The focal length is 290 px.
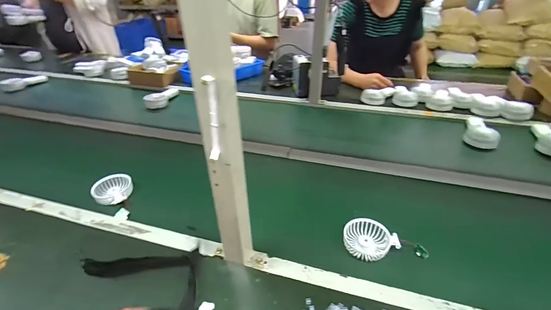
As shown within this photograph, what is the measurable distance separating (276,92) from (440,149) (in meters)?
0.698

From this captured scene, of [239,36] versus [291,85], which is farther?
[239,36]

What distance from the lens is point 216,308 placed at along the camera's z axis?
1.533ft

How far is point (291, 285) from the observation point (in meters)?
0.504

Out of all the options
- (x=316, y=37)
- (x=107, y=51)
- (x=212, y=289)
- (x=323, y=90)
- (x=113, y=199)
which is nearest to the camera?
(x=212, y=289)

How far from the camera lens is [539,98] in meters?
1.058

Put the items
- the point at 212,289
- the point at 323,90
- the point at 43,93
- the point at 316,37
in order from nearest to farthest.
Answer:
the point at 212,289, the point at 316,37, the point at 323,90, the point at 43,93

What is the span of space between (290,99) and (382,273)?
0.732 metres

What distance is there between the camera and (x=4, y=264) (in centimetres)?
54.7

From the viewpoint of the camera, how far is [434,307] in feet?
1.521

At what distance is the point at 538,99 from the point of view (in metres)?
1.064

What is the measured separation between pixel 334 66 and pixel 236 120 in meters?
0.890

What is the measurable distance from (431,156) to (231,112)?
0.978 meters

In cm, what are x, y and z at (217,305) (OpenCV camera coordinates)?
(-9.4, 24.5, 47.2)

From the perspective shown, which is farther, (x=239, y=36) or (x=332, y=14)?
(x=239, y=36)

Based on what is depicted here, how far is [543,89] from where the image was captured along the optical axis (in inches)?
41.02

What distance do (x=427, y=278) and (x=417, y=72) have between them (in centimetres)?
105.6

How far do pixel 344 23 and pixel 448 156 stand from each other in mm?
625

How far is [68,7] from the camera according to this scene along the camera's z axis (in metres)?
1.631

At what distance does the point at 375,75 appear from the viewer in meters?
1.249

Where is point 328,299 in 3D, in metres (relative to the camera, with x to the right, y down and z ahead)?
(0.087, 0.236, 0.475)

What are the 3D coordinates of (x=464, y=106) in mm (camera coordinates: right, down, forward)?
(689, -177, 1058)

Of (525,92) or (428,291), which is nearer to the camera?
(428,291)
